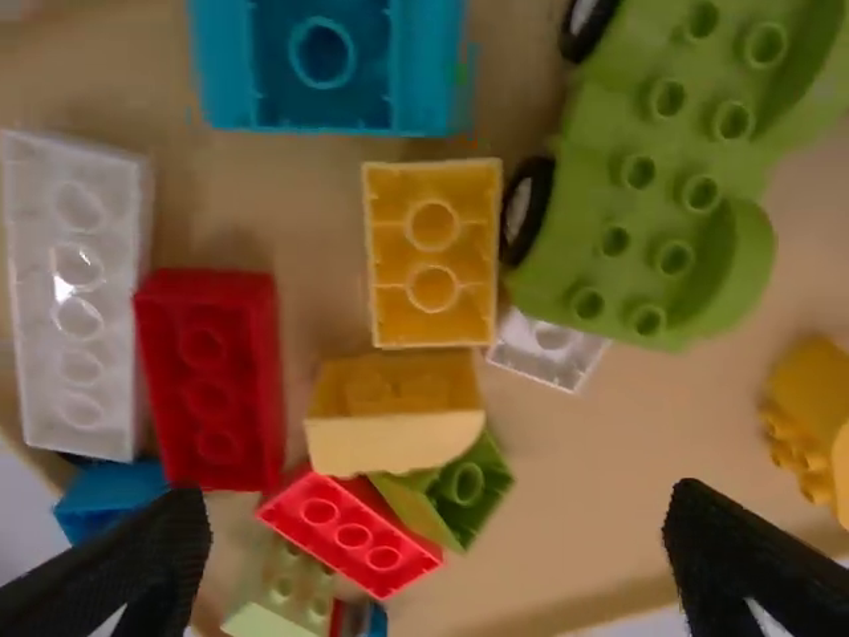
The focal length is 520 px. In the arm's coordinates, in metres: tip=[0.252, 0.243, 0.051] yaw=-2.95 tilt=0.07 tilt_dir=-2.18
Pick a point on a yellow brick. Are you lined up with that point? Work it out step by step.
Yellow brick: pixel (433, 296)
Where the gripper would land: (425, 337)
Gap right in the picture: about 0.001 m
Gap up in the picture: about 0.021 m
Picture right, in the arm's axes = (cos(yaw), sin(yaw)) = (cos(-2.95), sin(-2.95)) = (-0.982, -0.190)
Picture up, in the arm's axes = (-sin(yaw), cos(yaw)) = (0.190, -0.982)
Move = gap right * picture right + gap up * picture up = 0.001 * (-0.982, -0.190) + 0.021 * (0.190, -0.982) = (0.003, -0.021) m
Target = tip + move = (0.252, 0.243) + (0.003, -0.021) = (0.255, 0.222) m
Length of the move = sqrt(0.003^2 + (-0.021)^2) = 0.021 m
Lined up (within 0.02 m)? 0.021 >= 0.02, so no
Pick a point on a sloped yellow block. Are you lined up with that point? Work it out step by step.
Sloped yellow block: pixel (397, 416)
Where the gripper would land: (425, 337)
Gap right in the picture: about -0.009 m
Gap up in the picture: about -0.010 m
Picture right, in the arm's axes = (cos(yaw), sin(yaw)) = (cos(-2.95), sin(-2.95)) = (-0.982, -0.190)
Picture up, in the arm's axes = (-sin(yaw), cos(yaw)) = (0.190, -0.982)
Move = gap right * picture right + gap up * picture up = -0.009 * (-0.982, -0.190) + (-0.010) * (0.190, -0.982) = (0.007, 0.012) m
Target = tip + move = (0.252, 0.243) + (0.007, 0.012) = (0.259, 0.255) m
Length of the move = sqrt(0.007^2 + 0.012^2) = 0.014 m
Lined up (within 0.02 m)? 0.014 < 0.02, so yes
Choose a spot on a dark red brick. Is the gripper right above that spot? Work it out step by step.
Dark red brick: pixel (210, 380)
Where the gripper would land: (425, 337)
Gap right in the picture: about -0.061 m
Gap up in the picture: about -0.003 m
Picture right, in the arm's axes = (cos(yaw), sin(yaw)) = (cos(-2.95), sin(-2.95)) = (-0.982, -0.190)
Picture up, in the arm's axes = (-sin(yaw), cos(yaw)) = (0.190, -0.982)
Move = gap right * picture right + gap up * picture up = -0.061 * (-0.982, -0.190) + (-0.003) * (0.190, -0.982) = (0.059, 0.015) m
Target = tip + move = (0.252, 0.243) + (0.059, 0.015) = (0.311, 0.258) m
Length of the move = sqrt(0.059^2 + 0.015^2) = 0.061 m
Lined up (within 0.02 m)? 0.061 >= 0.02, so no
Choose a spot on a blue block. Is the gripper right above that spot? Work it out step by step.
Blue block: pixel (319, 60)
Where the gripper would land: (425, 337)
Gap right in the picture: about -0.024 m
Gap up in the picture: about 0.077 m
Picture right, in the arm's axes = (cos(yaw), sin(yaw)) = (cos(-2.95), sin(-2.95)) = (-0.982, -0.190)
Picture up, in the arm's axes = (-sin(yaw), cos(yaw)) = (0.190, -0.982)
Move = gap right * picture right + gap up * picture up = -0.024 * (-0.982, -0.190) + 0.077 * (0.190, -0.982) = (0.038, -0.071) m
Target = tip + move = (0.252, 0.243) + (0.038, -0.071) = (0.290, 0.172) m
Length of the move = sqrt(0.038^2 + (-0.071)^2) = 0.081 m
Lined up (within 0.02 m)? 0.081 >= 0.02, so no
